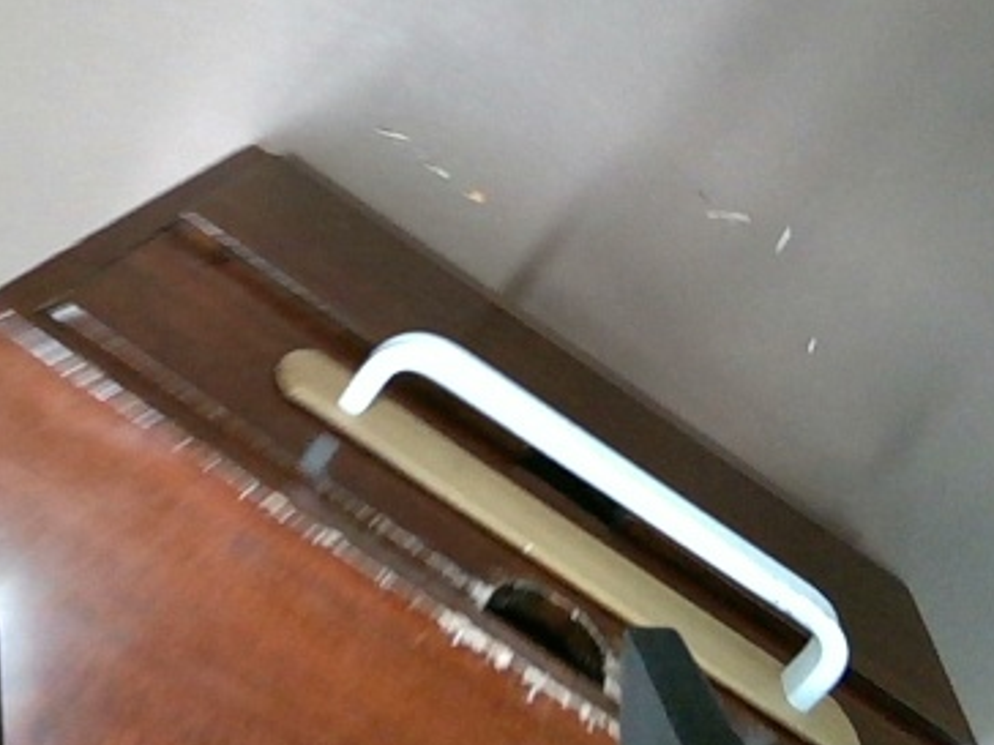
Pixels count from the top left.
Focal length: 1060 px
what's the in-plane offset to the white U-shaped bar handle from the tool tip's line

24mm to the right and 21mm up to line up with the white U-shaped bar handle.

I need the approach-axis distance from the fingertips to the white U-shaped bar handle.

Around 139mm to go.

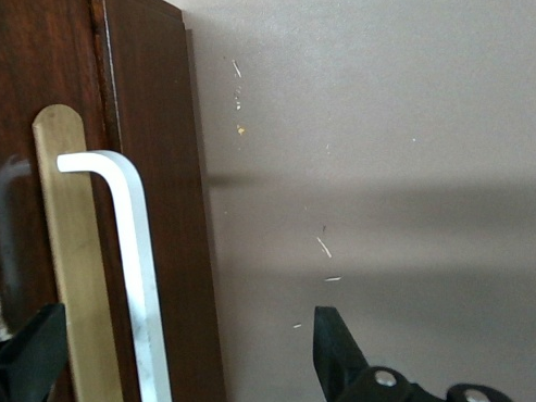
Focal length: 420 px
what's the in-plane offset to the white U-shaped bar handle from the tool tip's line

32mm to the left and 59mm up to line up with the white U-shaped bar handle.

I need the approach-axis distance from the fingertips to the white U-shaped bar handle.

Around 6mm to go.

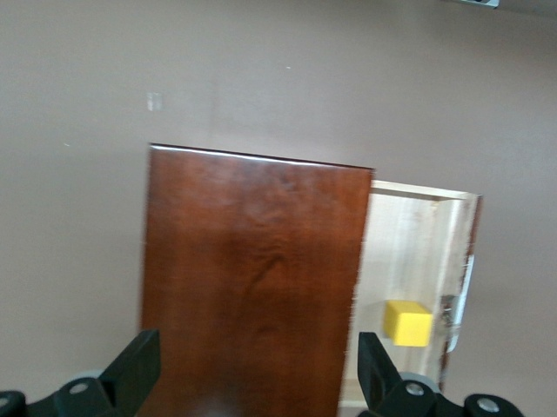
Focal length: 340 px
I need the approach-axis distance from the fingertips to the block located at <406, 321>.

Around 297mm to go.

